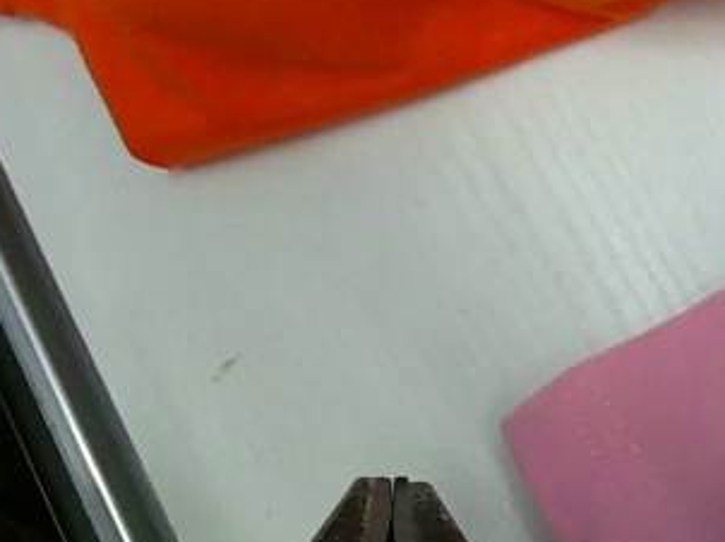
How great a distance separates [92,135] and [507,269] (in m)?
0.111

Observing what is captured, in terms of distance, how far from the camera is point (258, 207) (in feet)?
0.679

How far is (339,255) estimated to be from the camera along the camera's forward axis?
0.645ft

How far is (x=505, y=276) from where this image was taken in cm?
17.8

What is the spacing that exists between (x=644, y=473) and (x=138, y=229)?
0.127m

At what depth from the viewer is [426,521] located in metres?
0.116

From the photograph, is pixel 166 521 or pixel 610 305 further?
pixel 166 521

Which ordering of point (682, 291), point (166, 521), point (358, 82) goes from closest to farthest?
1. point (682, 291)
2. point (358, 82)
3. point (166, 521)

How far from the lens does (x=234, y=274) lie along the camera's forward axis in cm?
21.0

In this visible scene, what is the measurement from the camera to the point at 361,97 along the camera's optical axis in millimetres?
186

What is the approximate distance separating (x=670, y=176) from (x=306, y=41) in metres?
0.070

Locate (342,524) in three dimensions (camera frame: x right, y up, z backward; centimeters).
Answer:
(-0.3, -3.2, -11.6)

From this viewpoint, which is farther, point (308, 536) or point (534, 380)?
point (308, 536)

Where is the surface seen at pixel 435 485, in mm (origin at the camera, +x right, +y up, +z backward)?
(15, -43, -184)

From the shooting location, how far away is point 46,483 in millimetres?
230

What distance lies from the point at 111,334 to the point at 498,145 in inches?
4.16

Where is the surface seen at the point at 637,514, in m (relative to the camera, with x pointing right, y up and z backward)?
(0.049, -0.043, -0.164)

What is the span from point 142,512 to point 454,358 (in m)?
0.092

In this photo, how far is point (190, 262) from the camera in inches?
8.51

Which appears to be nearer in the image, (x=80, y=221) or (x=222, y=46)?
(x=222, y=46)

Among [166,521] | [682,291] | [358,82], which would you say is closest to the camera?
[682,291]

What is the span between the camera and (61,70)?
237 millimetres

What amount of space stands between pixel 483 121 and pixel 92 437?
0.404ft
